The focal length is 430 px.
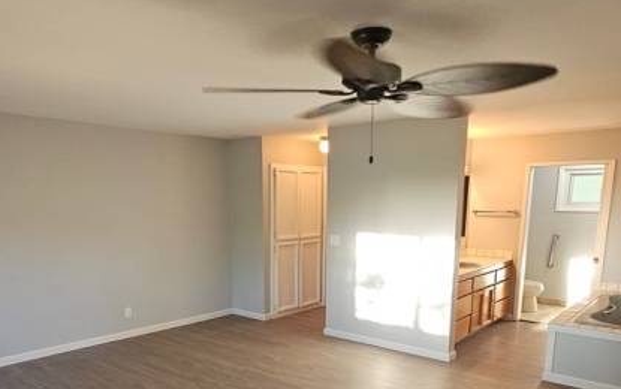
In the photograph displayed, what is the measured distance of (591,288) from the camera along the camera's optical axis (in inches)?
190

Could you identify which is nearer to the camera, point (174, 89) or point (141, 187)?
point (174, 89)

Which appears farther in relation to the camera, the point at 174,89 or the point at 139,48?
the point at 174,89

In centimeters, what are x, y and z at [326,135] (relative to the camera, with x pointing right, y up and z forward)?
(19, 63, 522)

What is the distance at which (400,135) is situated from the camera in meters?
4.46

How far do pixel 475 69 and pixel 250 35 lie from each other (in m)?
1.01

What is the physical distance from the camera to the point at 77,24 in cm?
208

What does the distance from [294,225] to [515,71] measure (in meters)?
4.40

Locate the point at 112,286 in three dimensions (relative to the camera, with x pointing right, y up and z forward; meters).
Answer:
(-2.20, -1.06, 4.72)

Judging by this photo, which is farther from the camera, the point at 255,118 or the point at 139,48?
the point at 255,118

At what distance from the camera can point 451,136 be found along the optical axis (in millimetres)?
4168

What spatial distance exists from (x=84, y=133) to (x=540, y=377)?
4995mm

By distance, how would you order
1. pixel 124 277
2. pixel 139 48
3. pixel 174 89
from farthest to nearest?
1. pixel 124 277
2. pixel 174 89
3. pixel 139 48

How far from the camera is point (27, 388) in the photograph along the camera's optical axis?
11.2 ft

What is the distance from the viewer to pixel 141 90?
3.21 meters

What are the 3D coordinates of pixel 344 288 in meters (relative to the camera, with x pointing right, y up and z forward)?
(0.40, -1.10, 4.83)

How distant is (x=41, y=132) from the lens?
4.29 m

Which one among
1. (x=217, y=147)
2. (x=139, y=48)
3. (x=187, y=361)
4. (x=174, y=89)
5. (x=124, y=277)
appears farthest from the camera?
(x=217, y=147)

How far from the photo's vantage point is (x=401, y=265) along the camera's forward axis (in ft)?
14.6

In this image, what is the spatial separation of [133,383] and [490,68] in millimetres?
3523

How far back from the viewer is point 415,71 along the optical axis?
274 cm

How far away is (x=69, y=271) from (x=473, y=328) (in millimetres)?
4475

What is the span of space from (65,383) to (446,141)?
4.03 metres
